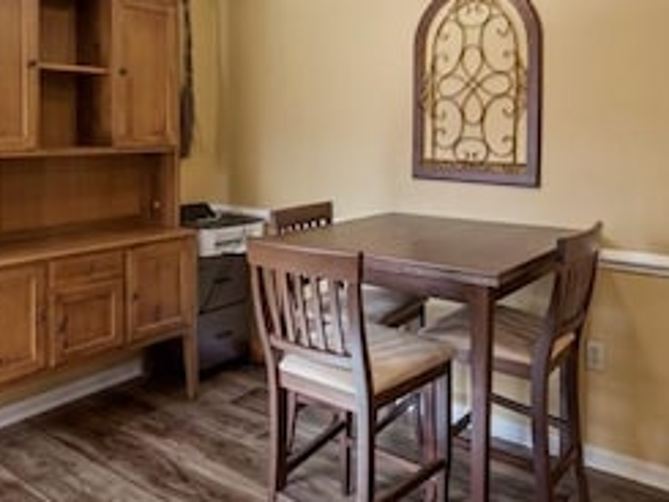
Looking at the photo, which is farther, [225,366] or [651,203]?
[225,366]

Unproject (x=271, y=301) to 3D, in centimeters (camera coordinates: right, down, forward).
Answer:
(-19, 13, 210)

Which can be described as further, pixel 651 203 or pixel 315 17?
pixel 315 17

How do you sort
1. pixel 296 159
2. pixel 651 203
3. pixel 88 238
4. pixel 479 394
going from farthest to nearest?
1. pixel 296 159
2. pixel 88 238
3. pixel 651 203
4. pixel 479 394

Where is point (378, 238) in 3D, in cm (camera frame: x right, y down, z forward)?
(16, -7, 253)

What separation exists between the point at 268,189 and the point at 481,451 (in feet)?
7.39

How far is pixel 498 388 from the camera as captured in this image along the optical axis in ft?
9.91

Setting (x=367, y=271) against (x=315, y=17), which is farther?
(x=315, y=17)

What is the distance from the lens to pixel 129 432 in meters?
3.11

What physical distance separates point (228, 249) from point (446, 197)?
1268mm

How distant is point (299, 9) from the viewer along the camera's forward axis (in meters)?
3.56

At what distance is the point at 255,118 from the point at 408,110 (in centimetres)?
110

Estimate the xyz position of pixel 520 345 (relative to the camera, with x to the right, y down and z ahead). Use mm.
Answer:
(632, 296, 2359)

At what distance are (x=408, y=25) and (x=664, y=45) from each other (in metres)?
1.16

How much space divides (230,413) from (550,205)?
174 cm

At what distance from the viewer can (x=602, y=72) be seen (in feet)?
8.52

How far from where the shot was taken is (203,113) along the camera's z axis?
4039 mm

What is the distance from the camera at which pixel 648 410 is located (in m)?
2.68

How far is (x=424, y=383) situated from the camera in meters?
2.17

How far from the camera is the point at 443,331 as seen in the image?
2479mm

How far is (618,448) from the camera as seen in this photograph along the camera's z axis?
2774 mm

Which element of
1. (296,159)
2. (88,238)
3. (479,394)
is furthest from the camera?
(296,159)

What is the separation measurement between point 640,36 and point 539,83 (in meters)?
0.43
